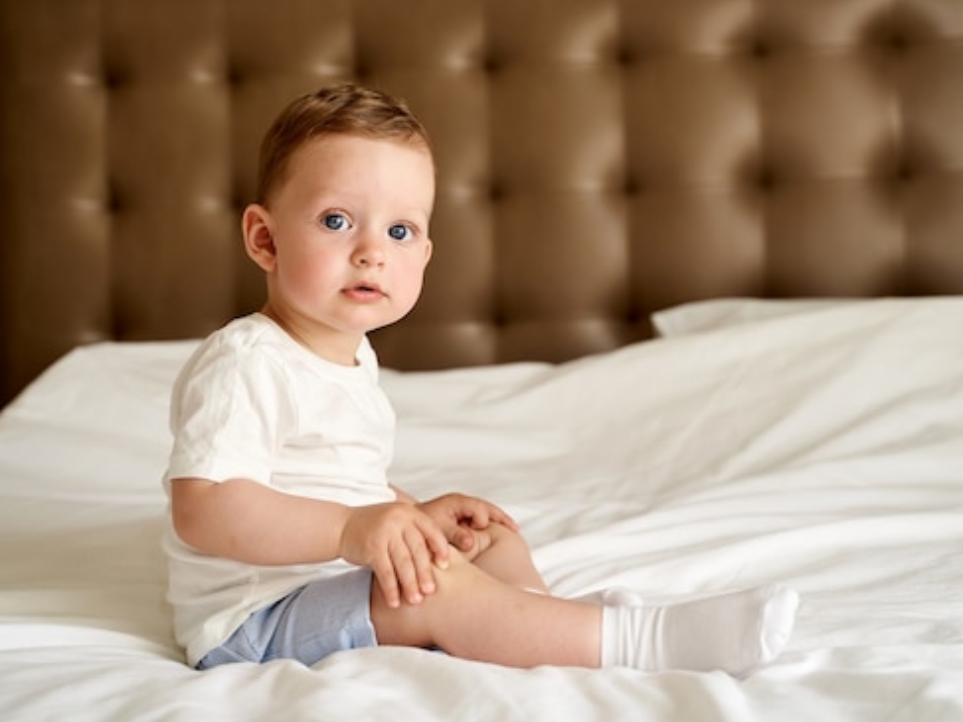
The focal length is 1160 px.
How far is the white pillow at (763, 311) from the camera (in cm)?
201.0
